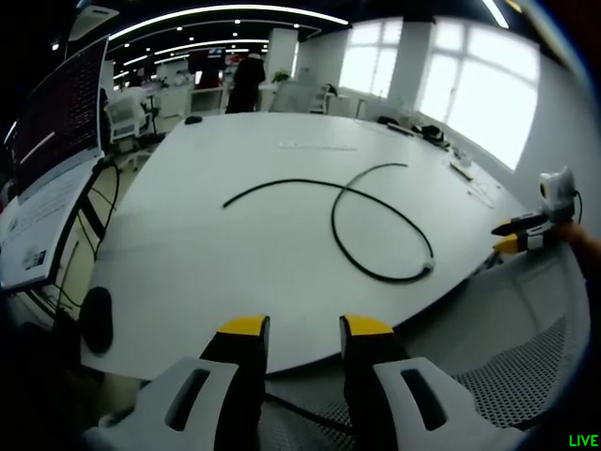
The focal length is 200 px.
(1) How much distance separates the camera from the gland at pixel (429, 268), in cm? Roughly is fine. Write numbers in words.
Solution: Twenty-nine centimetres
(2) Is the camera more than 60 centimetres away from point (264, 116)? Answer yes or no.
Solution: Yes
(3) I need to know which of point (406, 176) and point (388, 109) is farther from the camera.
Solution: Point (388, 109)
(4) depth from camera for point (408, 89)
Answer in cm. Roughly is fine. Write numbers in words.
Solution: Two hundred three centimetres
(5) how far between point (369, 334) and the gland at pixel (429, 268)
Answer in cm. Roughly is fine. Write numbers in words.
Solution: Twenty-eight centimetres
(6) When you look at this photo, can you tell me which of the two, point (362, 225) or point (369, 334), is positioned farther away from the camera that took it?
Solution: Point (362, 225)
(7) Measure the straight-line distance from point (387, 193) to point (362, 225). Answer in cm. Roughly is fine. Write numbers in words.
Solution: Seventeen centimetres
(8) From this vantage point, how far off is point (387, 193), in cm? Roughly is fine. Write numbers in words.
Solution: Forty-eight centimetres
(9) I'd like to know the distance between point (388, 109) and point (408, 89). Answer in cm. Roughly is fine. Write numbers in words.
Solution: One hundred thirty-one centimetres
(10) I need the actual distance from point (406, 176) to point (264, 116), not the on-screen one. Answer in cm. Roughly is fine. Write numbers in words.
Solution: Seventy-eight centimetres
